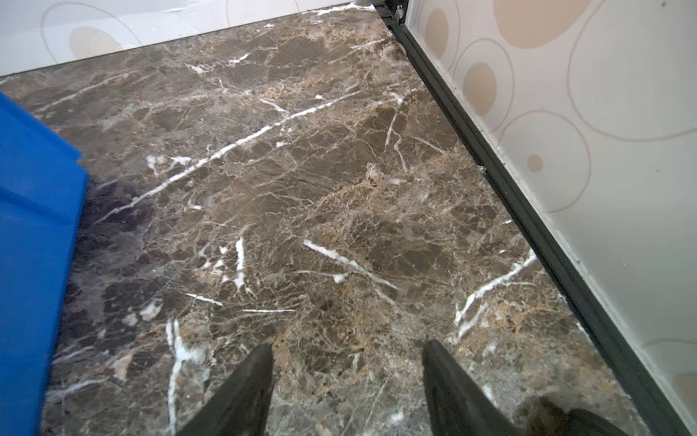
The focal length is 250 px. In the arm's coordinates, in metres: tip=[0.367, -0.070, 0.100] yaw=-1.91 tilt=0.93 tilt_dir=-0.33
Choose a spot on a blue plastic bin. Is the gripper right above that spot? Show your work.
Blue plastic bin: at (59, 185)
Spot straight below the gripper: (347, 351)
Error right in the picture ~ -0.232 m
Error up in the picture ~ 0.113 m
Picture right, in the arm's axes = (cos(yaw), sin(yaw)) = (cos(-1.91), sin(-1.91)) = (-0.333, -0.943)
Picture up, in the arm's axes = (-sin(yaw), cos(yaw)) = (0.943, -0.333)
Move = error right * picture right + error up * picture up = -0.232 * (-0.333, -0.943) + 0.113 * (0.943, -0.333) = (0.184, 0.181) m
New position = tip + move = (0.367, -0.070) + (0.184, 0.181) = (0.551, 0.111) m
Length of the move = sqrt(0.184**2 + 0.181**2) = 0.258 m
Lined up (within 0.02 m)? 0.258 >= 0.02, so no
